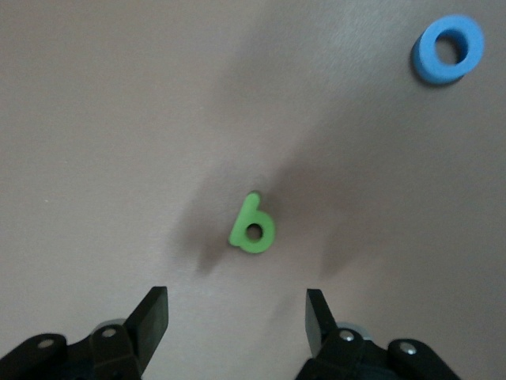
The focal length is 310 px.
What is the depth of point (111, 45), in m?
0.181
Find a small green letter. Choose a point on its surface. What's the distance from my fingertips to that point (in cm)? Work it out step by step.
Where the fingertips would meet: pixel (236, 309), depth ≈ 16.4 cm
Small green letter: pixel (250, 217), depth ≈ 17.8 cm
Ahead = object depth − fingertip depth = 17.8 − 16.4 = 1.4 cm
Right of the fingertips ≈ 0.7 cm
Down from the fingertips ≈ -4.8 cm
Distance = √(ahead² + right² + down²) = √(1.4² + 0.7² + (-4.8)²) = 5.0 cm
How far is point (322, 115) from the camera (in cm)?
17.6
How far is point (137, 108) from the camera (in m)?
0.183
